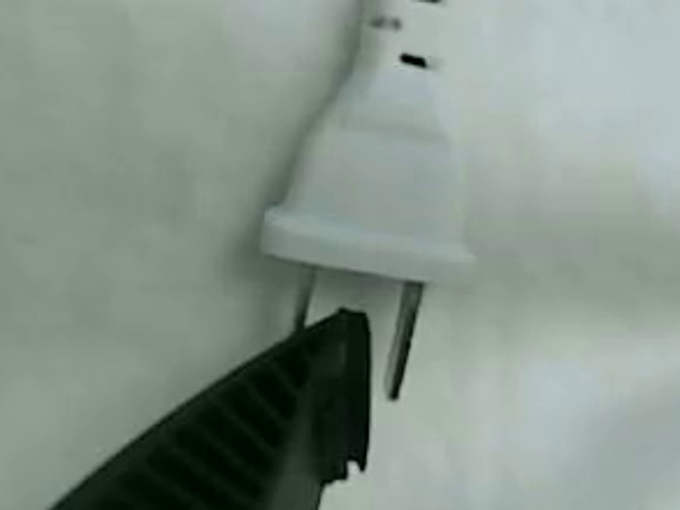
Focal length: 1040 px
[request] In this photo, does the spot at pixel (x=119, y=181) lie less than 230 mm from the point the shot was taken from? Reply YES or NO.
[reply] YES.
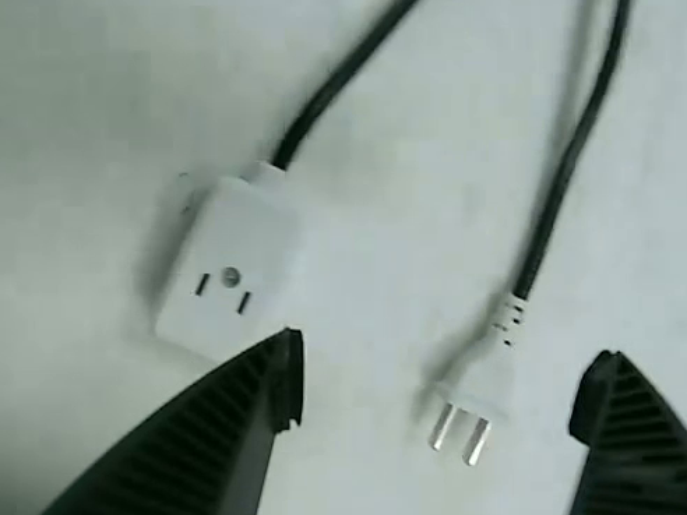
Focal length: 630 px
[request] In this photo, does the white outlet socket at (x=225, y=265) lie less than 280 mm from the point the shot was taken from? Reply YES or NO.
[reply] YES.
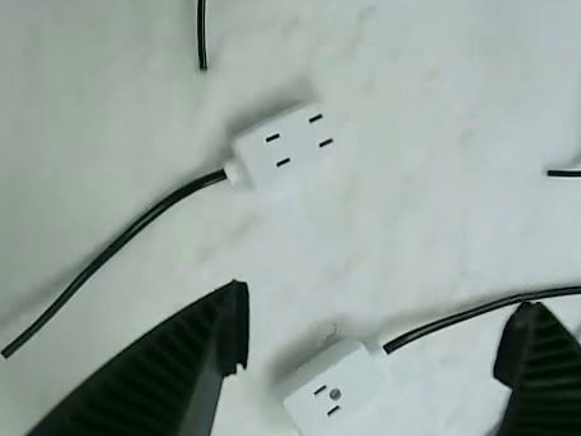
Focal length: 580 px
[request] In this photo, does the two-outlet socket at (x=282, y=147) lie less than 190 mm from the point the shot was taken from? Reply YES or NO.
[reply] NO.
